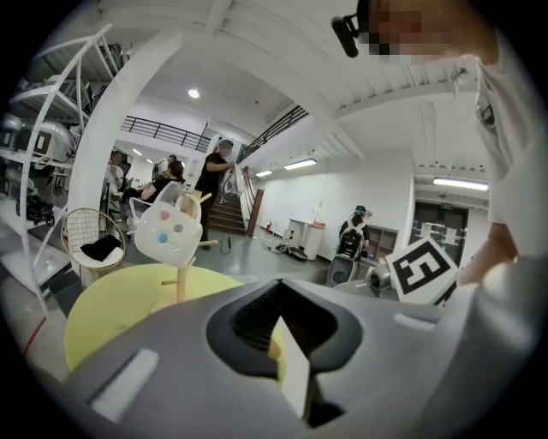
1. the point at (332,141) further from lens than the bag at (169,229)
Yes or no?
Yes
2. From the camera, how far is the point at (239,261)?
Somewhere near 1.679 meters.
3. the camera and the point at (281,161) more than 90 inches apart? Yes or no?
Yes
